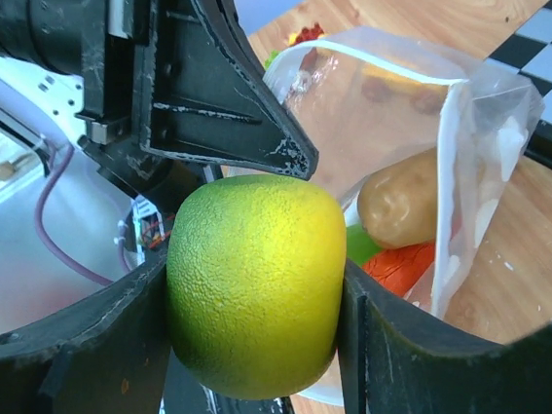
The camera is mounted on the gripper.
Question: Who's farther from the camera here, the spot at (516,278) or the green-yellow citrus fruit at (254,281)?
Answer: spot at (516,278)

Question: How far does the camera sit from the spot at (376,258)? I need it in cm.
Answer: 29.1

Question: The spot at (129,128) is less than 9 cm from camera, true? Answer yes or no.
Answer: no

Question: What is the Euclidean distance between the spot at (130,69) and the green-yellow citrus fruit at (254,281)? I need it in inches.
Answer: 5.1

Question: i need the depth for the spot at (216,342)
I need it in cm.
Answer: 10.5

